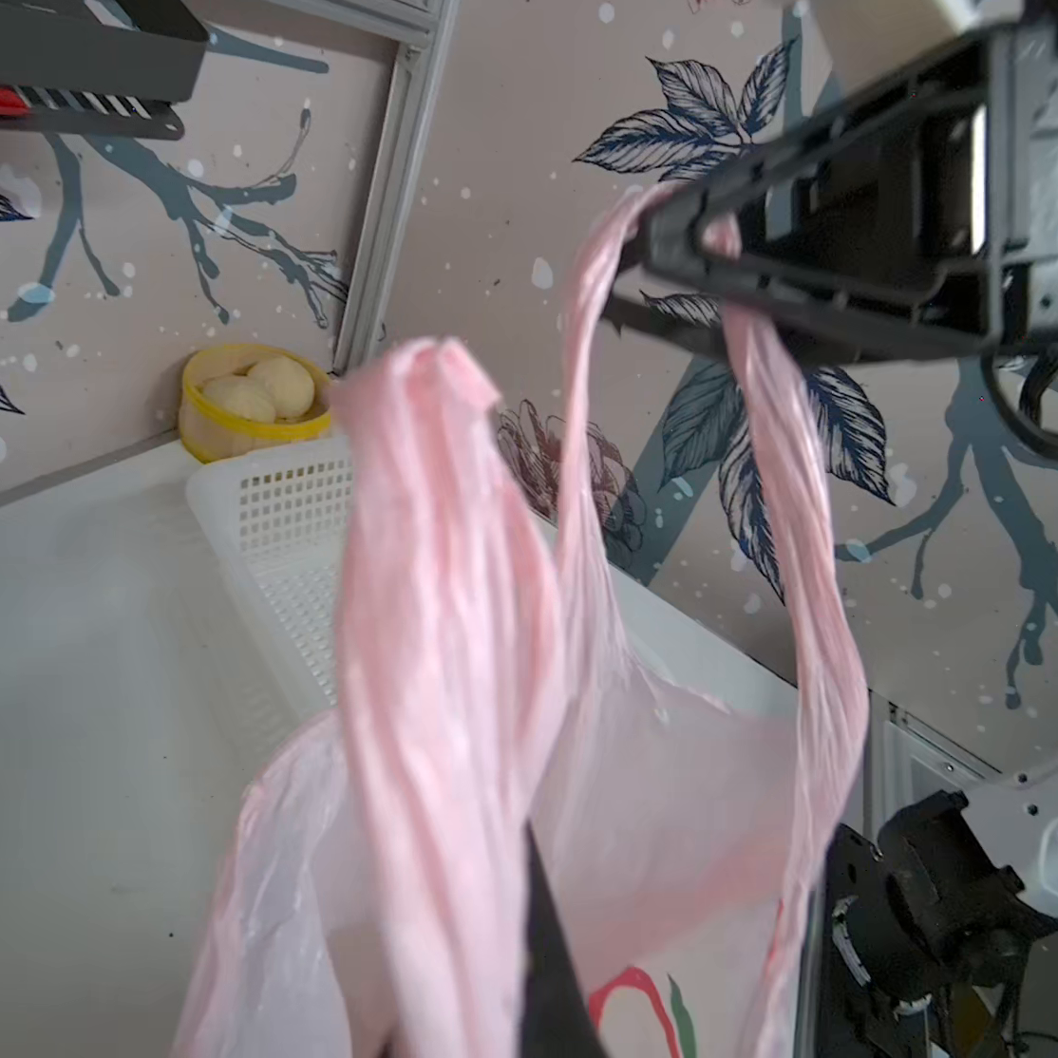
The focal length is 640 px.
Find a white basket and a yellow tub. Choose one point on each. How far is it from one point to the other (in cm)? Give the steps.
White basket: pixel (270, 501), depth: about 55.4 cm
Yellow tub: pixel (213, 434), depth: about 64.6 cm
Difference in the image plane: about 10.6 cm
Depth difference = 64.6 - 55.4 = 9.2 cm
Total distance = sqrt(difference in the image plane^2 + depth difference^2) = sqrt(10.6^2 + 9.2^2) = 14.0 cm
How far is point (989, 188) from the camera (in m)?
0.139
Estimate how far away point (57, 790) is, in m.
0.396
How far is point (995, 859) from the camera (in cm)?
39.4
